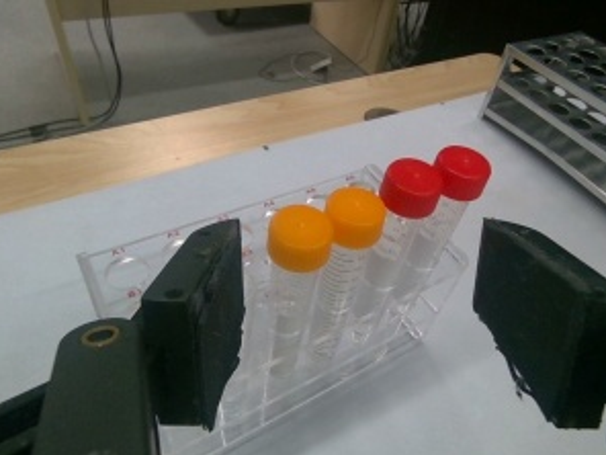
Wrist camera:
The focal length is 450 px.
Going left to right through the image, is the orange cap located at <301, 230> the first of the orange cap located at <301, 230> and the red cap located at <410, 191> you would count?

yes

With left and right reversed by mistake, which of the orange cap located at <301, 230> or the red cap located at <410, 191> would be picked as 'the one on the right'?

the orange cap

